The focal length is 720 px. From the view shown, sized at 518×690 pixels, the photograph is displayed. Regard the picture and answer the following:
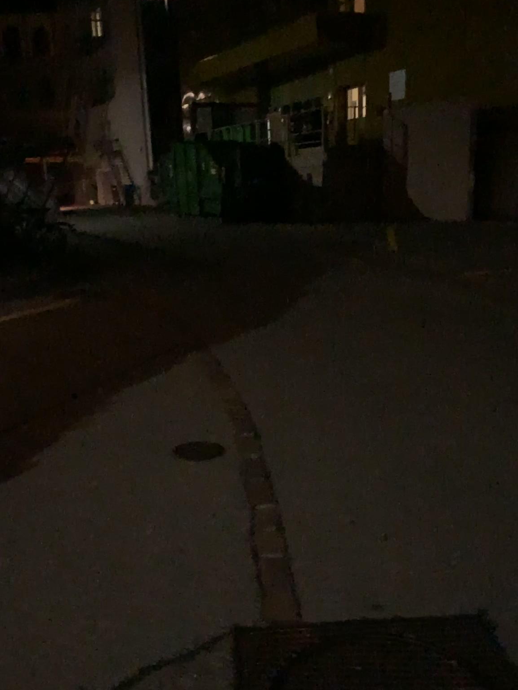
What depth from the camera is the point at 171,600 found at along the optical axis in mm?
2444

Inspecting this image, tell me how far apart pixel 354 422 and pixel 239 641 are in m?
2.05

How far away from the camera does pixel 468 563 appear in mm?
2650

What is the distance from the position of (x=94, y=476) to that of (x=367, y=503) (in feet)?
4.29

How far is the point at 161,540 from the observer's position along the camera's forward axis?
286cm

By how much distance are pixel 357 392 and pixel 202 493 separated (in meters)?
1.69

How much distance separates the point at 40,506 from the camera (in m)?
3.13

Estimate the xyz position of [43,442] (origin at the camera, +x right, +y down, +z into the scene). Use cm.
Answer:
(-116, 53, 387)

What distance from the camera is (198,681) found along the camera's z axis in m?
2.06

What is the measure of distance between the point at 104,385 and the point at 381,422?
1926 mm

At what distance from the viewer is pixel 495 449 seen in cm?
369

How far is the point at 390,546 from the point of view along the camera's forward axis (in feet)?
9.13

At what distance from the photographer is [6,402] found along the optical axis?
450cm

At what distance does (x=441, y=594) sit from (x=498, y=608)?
193mm

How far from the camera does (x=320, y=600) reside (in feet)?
8.06

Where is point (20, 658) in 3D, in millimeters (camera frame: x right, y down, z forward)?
(-720, 947, 2156)

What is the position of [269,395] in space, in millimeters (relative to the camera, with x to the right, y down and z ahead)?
(70, 330, 4664)
